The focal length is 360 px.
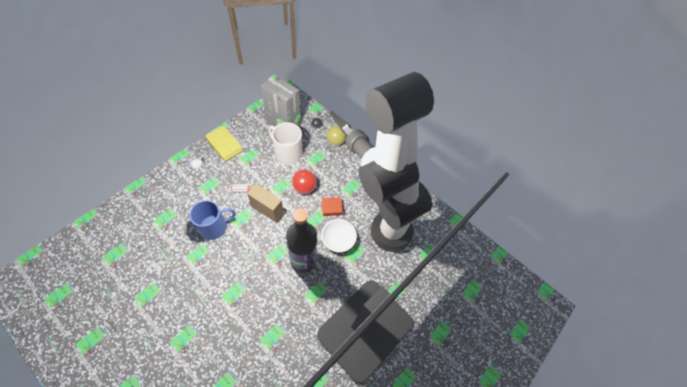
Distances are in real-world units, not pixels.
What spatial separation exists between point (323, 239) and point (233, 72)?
1.907 m

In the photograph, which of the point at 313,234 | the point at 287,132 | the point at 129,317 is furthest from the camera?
the point at 287,132

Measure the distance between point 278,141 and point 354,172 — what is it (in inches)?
10.57

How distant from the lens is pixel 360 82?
8.404 feet

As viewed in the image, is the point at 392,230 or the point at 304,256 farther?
the point at 392,230

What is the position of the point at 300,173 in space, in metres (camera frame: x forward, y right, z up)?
(1.088, -0.131, 0.061)

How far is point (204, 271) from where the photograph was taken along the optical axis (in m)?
0.992

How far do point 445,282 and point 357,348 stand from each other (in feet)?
1.022

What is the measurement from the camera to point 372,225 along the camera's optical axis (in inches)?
41.83

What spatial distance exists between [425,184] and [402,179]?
4.718ft

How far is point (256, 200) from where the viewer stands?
1.016m

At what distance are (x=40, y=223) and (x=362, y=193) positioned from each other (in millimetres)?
1812

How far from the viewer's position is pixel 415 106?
70.9 centimetres

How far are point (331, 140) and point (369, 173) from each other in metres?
0.423

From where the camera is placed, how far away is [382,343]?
929 millimetres

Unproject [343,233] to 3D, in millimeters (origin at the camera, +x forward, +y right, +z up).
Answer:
(1074, -1, -118)

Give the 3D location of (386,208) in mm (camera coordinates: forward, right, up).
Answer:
(906, 109, -38)

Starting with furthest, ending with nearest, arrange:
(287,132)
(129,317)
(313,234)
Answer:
(287,132), (129,317), (313,234)

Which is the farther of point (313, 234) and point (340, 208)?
point (340, 208)

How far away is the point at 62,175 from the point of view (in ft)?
6.662

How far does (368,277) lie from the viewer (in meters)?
1.019

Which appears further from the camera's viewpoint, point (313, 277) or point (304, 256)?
point (313, 277)

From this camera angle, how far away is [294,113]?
1171 mm
